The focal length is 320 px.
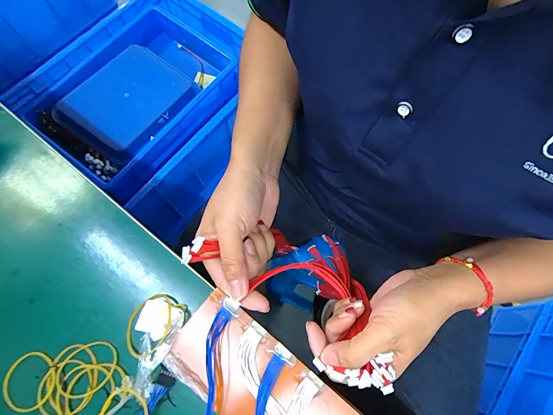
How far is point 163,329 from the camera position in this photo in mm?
284

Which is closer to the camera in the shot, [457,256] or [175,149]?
[457,256]

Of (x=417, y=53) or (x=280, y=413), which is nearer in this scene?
(x=417, y=53)

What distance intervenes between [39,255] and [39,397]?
12.4 cm

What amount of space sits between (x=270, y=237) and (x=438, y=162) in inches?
7.01

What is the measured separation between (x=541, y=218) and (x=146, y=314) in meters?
0.318

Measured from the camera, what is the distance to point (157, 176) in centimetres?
66.3

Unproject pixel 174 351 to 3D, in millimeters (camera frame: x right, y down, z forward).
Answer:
(-86, 123, 280)

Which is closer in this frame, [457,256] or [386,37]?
[386,37]

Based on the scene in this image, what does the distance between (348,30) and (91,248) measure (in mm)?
299

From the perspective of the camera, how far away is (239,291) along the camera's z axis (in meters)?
0.284

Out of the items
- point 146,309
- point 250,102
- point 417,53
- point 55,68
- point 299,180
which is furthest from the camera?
point 55,68

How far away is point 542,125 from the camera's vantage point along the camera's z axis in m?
0.177

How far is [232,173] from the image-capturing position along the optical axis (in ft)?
1.017

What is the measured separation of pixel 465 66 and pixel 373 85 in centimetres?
6.1

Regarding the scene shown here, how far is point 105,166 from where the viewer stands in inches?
28.62

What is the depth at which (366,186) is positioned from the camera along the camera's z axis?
30.5 cm

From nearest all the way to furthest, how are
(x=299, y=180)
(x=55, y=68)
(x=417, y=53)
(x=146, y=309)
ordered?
1. (x=417, y=53)
2. (x=146, y=309)
3. (x=299, y=180)
4. (x=55, y=68)

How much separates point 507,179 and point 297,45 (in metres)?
0.194

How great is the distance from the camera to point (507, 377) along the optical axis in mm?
716

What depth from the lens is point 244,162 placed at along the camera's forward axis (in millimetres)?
312

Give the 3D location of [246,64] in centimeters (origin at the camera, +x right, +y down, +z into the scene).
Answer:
(-3.5, -17.0, 38.3)

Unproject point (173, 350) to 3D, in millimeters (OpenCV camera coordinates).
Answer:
(-87, 122, 279)
